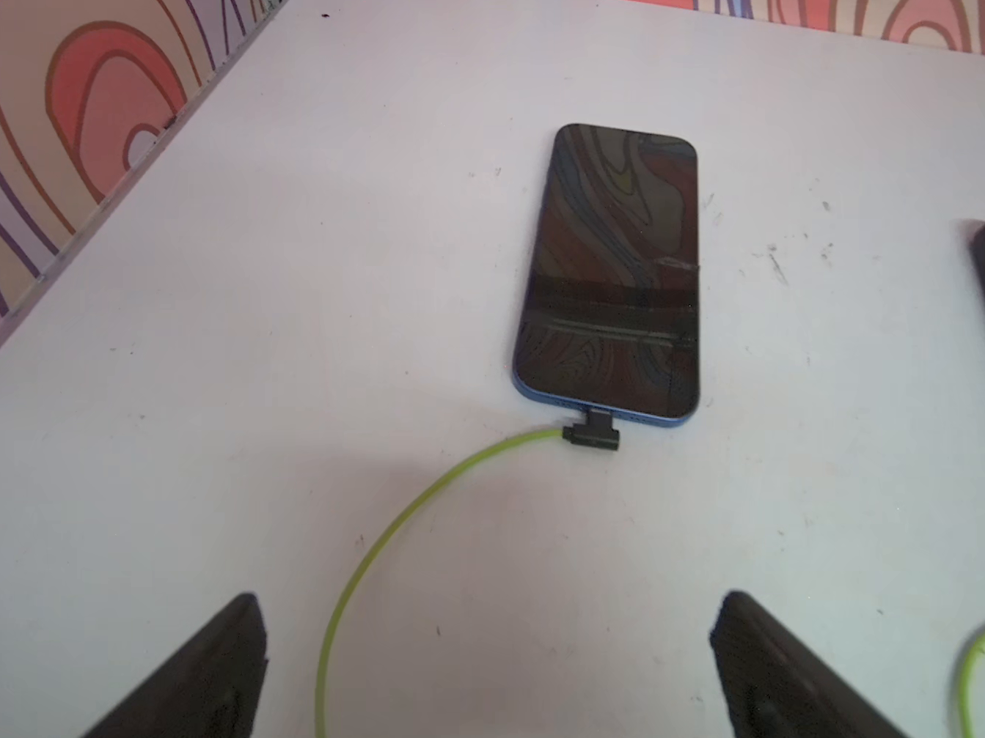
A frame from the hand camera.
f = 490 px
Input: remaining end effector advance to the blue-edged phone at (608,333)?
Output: 4.5 inches.
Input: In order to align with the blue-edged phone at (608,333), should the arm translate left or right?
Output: Right.
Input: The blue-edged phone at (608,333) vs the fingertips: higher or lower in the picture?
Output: Higher.
